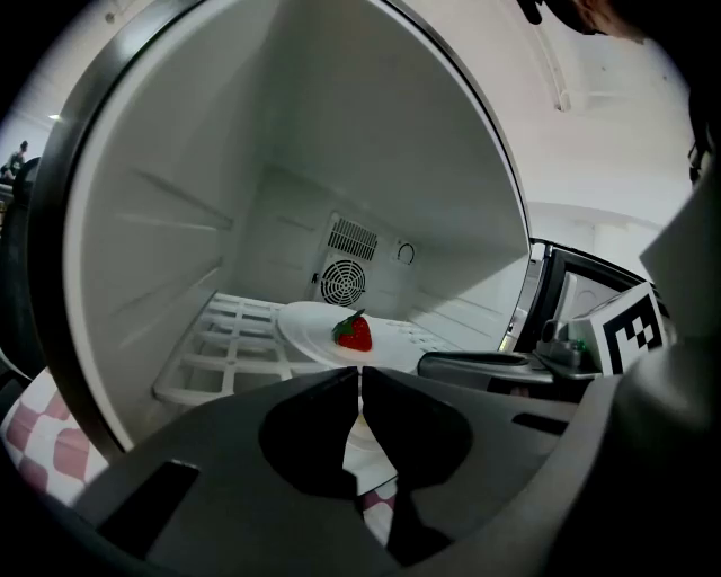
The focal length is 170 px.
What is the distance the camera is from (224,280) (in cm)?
17.7

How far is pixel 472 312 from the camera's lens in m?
0.256

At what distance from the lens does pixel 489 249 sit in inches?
9.39

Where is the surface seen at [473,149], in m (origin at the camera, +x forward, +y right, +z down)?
(0.087, 0.081, -0.098)

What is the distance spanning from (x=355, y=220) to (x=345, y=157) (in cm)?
11.5

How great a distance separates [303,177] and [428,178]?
0.523 ft

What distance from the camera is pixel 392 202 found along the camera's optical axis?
21.8cm

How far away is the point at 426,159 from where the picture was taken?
0.118 meters

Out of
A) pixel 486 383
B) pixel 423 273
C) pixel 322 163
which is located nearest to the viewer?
pixel 486 383

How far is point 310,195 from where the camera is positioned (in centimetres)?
21.5

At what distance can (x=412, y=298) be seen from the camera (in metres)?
0.360

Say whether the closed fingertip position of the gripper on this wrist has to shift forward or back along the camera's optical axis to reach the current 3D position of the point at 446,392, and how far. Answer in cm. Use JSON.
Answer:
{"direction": "back", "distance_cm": 4.8}

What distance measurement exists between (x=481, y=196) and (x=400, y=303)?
10.39 inches

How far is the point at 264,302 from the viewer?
0.195 meters

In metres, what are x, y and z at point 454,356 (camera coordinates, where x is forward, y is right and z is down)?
(0.132, 0.083, 0.061)

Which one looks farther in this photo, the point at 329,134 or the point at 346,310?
the point at 346,310

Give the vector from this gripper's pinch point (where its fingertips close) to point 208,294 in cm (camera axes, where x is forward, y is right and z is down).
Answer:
(2.3, -15.4, -4.6)

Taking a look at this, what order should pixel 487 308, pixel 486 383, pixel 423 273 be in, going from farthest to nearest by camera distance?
pixel 423 273 → pixel 487 308 → pixel 486 383

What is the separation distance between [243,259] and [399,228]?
0.258 metres

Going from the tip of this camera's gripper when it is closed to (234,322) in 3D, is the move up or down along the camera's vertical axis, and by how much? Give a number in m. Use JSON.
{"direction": "up", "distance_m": 0.022}

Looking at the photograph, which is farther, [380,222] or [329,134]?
[380,222]

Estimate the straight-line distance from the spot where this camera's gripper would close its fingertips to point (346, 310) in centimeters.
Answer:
16.1

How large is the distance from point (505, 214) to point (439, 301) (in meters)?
0.198

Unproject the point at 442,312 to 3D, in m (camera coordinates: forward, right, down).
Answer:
(0.301, 0.156, 0.049)

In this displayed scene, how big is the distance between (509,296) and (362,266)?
0.246 meters

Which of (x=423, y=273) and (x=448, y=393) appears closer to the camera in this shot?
(x=448, y=393)

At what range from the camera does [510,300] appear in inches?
8.35
